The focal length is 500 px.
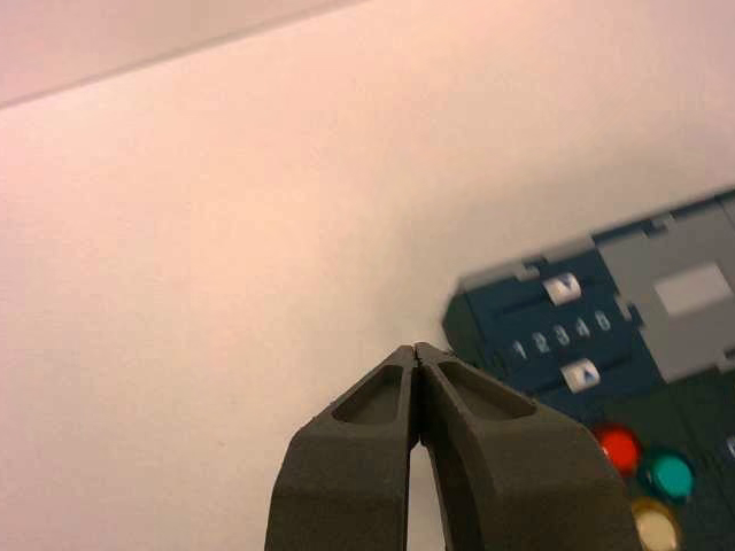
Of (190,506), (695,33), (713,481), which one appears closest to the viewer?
(713,481)

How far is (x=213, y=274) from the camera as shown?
0.448 m

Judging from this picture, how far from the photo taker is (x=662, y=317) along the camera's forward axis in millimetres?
326

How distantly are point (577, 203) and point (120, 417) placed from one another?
1.432 feet

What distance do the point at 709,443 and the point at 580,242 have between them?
14.9 centimetres

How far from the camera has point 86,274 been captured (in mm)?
455

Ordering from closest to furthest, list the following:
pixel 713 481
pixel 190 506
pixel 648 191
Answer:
pixel 713 481 < pixel 190 506 < pixel 648 191

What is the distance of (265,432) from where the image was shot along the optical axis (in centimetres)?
40.0

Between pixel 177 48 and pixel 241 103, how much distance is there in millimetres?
99

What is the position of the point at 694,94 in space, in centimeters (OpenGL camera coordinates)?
(32.5, 18.0, -48.1)

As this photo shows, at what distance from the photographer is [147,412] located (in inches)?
16.18

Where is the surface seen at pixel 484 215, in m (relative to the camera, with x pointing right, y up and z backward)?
(0.107, 0.055, -0.451)

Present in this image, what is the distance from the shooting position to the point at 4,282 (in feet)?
1.499

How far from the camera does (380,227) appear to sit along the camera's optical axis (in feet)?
1.487

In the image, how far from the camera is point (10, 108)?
52.2 centimetres

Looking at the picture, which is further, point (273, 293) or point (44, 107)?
point (44, 107)

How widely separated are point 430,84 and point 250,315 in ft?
0.949

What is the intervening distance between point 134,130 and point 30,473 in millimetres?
323

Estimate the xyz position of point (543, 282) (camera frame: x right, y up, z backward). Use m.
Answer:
(0.120, -0.005, -0.336)

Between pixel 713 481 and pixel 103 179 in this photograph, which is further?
pixel 103 179

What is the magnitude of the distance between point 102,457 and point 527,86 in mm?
511

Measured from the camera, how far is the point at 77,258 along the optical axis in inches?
18.13

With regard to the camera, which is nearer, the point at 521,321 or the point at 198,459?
the point at 521,321
